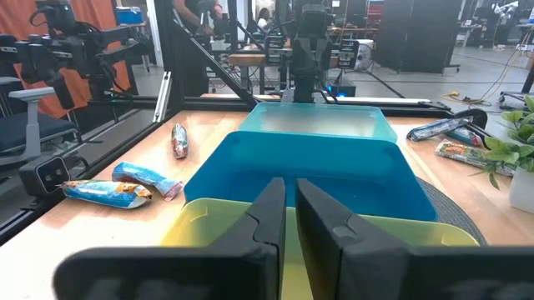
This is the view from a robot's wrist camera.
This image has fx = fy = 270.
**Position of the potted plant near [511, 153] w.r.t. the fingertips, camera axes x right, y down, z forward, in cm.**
(28.4, -1.1, 21.2)

